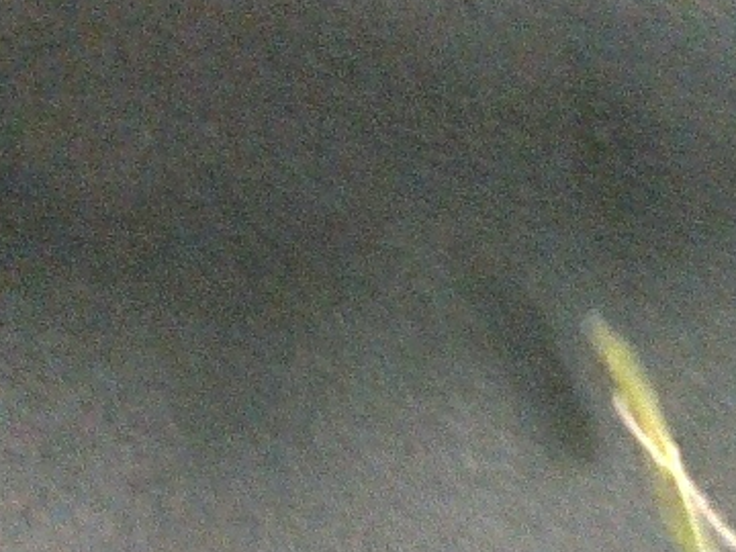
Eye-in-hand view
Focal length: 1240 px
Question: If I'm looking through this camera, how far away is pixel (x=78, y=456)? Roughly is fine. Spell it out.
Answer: seventeen centimetres

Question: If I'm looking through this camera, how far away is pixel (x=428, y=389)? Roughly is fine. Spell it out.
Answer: seventeen centimetres

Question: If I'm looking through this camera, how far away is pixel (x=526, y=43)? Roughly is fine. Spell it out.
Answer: seventeen centimetres

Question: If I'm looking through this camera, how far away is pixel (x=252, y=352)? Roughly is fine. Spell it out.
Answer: seventeen centimetres

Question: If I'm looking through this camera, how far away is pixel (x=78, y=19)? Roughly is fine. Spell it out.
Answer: eighteen centimetres

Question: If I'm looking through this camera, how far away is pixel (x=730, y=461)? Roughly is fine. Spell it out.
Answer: seventeen centimetres

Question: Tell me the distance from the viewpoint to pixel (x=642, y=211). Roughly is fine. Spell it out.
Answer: seventeen centimetres

